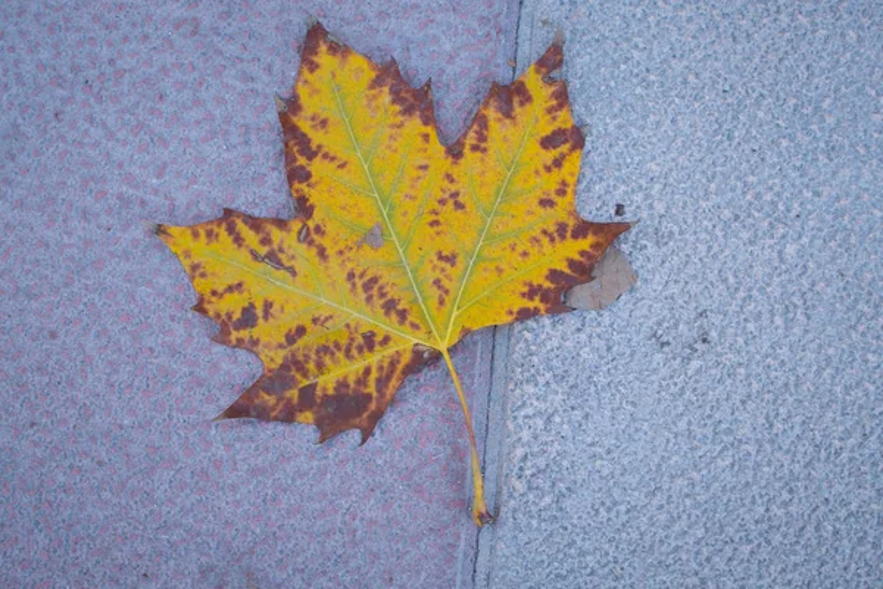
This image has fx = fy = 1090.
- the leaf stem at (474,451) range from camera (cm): 39.8
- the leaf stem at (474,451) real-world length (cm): 6.6
